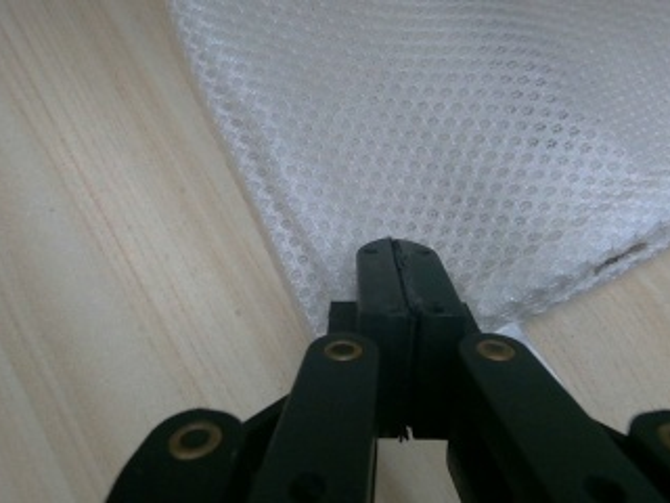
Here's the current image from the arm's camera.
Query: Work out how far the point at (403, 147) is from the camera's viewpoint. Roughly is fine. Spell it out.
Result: One hundred eight millimetres
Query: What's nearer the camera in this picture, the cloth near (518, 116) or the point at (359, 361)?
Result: The point at (359, 361)
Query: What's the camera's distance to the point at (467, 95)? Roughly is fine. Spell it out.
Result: One hundred nine millimetres
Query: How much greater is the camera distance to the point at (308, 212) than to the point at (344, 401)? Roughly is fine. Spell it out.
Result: Fifty-three millimetres
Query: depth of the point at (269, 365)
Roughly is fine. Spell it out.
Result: One hundred fourteen millimetres
